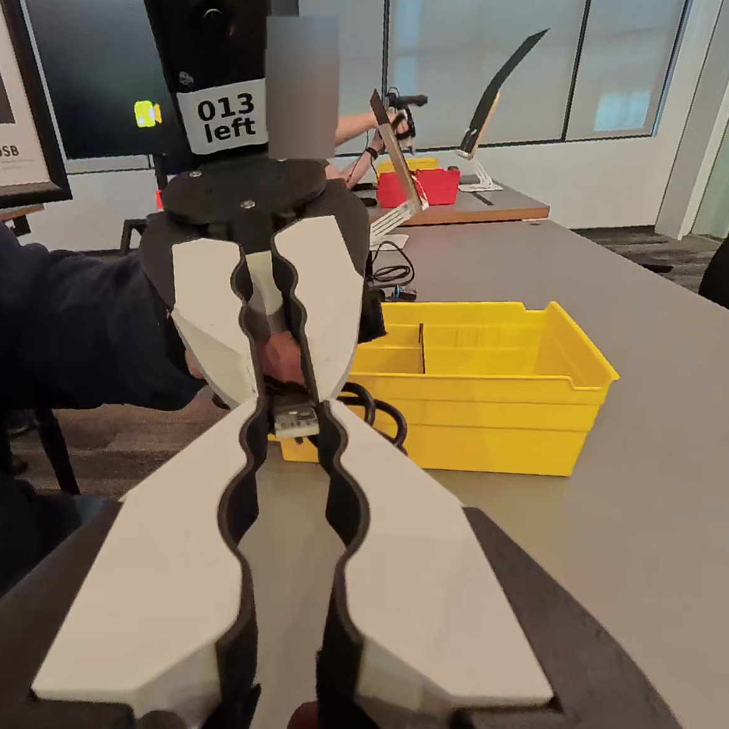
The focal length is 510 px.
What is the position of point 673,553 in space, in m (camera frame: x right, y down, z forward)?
(0.224, 0.144, 0.390)

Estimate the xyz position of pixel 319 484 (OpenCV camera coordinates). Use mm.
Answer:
(-43, 115, 459)

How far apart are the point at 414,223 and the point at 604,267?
78.9cm

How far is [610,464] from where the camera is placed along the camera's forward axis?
1.642ft

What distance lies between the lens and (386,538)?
0.279ft

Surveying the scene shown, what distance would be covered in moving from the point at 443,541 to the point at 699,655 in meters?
0.321

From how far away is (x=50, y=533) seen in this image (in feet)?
1.154

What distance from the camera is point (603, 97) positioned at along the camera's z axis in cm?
503.6

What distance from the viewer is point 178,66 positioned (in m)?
0.211

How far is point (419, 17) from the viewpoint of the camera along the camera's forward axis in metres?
4.782

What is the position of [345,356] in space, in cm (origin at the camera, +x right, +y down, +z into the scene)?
(-0.7, -0.1, 16.9)

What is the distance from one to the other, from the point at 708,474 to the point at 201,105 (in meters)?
0.498

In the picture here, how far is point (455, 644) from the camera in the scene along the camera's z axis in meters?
0.066

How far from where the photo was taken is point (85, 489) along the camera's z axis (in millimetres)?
1533

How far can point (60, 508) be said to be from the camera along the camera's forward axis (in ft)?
1.255
